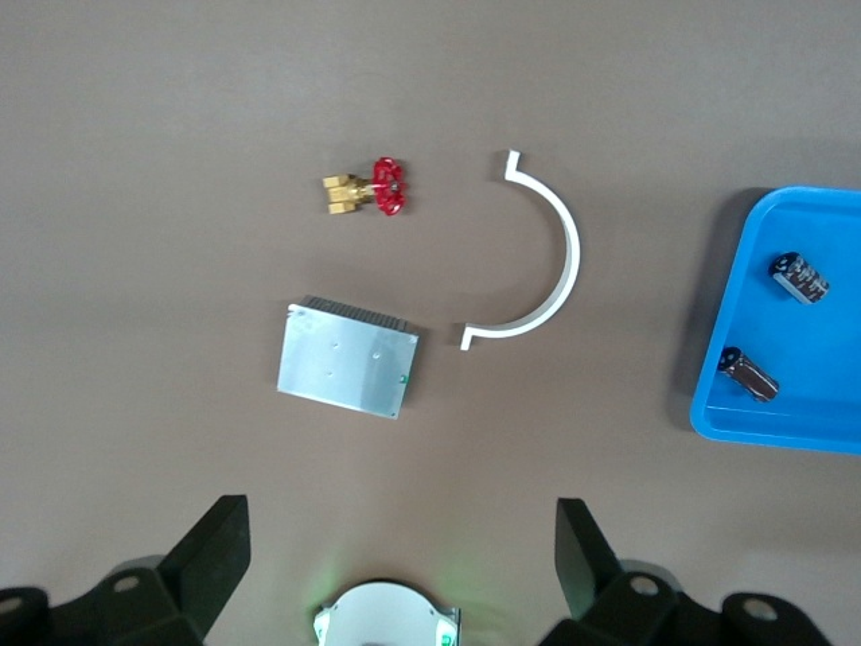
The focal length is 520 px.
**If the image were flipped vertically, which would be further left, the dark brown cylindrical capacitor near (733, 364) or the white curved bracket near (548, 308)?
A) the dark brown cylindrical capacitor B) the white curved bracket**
B) the white curved bracket

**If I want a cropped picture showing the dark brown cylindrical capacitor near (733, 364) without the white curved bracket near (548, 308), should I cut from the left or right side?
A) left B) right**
A) left

